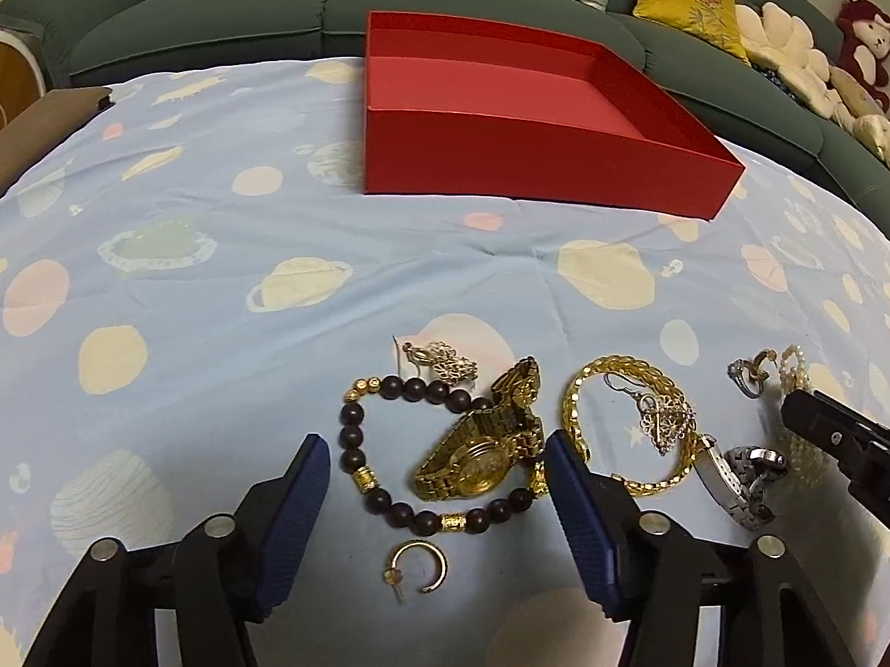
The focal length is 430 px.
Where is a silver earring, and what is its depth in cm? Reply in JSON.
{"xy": [448, 362], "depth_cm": 15.6}
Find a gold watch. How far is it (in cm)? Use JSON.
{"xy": [485, 445], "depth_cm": 12.4}
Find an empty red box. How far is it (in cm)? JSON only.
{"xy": [533, 136], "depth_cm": 19.2}
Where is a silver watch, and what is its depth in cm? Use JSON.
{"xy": [739, 479], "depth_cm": 14.0}
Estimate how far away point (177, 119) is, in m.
0.248
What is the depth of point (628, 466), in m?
0.141
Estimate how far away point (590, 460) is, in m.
0.142
